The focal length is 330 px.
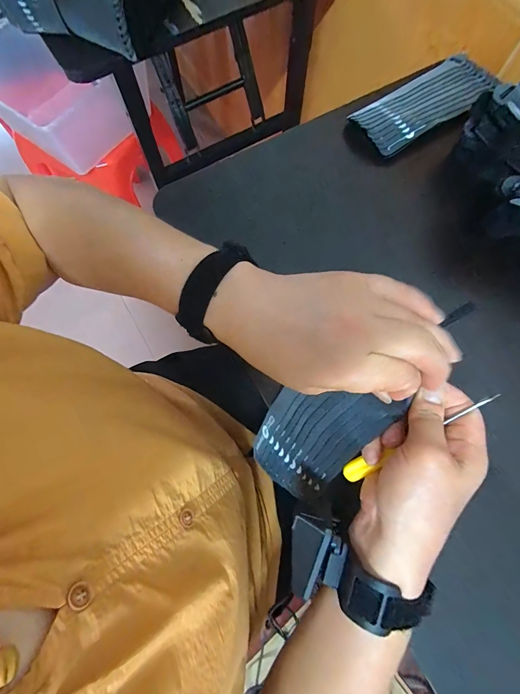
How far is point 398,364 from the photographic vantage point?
191 mm

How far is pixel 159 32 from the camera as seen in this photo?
0.458 m

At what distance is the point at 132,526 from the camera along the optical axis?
0.219m

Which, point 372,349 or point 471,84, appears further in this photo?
point 471,84

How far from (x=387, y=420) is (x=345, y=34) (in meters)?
0.776

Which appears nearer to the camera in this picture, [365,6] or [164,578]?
[164,578]

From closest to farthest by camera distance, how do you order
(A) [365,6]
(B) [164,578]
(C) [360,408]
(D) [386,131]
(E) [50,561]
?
(E) [50,561]
(B) [164,578]
(C) [360,408]
(D) [386,131]
(A) [365,6]

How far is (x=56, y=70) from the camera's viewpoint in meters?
0.729

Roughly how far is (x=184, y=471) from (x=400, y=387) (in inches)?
6.72

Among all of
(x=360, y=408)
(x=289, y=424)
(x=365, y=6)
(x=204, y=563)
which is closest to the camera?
(x=204, y=563)

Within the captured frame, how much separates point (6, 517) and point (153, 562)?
94 mm

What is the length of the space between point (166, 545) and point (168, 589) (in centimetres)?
2.7

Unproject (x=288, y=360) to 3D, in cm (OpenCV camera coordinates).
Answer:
(1.8, 0.8, 20.1)

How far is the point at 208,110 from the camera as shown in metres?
1.222

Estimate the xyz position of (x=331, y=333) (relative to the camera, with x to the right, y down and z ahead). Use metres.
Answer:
(0.041, -0.008, 0.188)

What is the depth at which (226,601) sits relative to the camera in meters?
0.226

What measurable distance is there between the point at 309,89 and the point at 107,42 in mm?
437

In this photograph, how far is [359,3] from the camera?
599 mm

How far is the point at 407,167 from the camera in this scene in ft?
1.485

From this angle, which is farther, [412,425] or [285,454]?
[285,454]

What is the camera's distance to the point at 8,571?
0.163 metres

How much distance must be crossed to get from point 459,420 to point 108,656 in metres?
0.259

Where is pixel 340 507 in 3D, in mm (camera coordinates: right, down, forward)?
(72, 143, 291)
